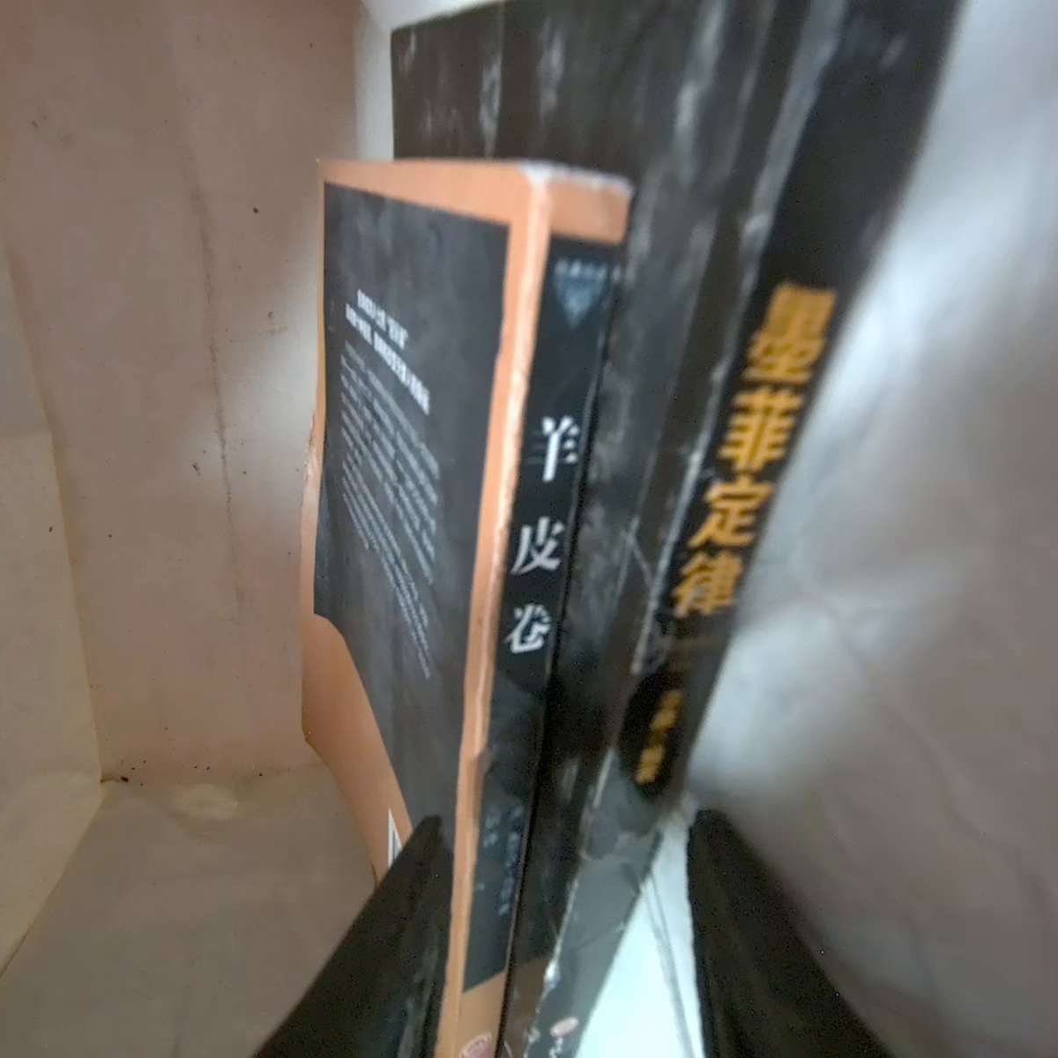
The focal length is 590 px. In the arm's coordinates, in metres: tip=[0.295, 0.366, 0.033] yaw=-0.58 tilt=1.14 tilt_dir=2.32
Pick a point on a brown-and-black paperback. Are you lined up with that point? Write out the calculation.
Brown-and-black paperback: pixel (409, 478)
Going straight down, the gripper lands at: (564, 856)
Offset right in the picture ≈ -0.026 m
Offset up in the picture ≈ 0.054 m
Picture right, in the arm's axes = (cos(yaw), sin(yaw)) = (cos(-0.58), sin(-0.58)) = (0.836, -0.548)
Picture up, in the arm's axes = (-sin(yaw), cos(yaw)) = (0.548, 0.836)
Move = offset right × picture right + offset up × picture up = -0.026 × (0.836, -0.548) + 0.054 × (0.548, 0.836) = (0.008, 0.059) m
Goal = tip + move = (0.295, 0.366) + (0.008, 0.059) = (0.303, 0.425) m
Distance to move = √(0.008² + 0.059²) = 0.060 m
Lined up (within 0.02 m)? 0.060 ≥ 0.02, so no
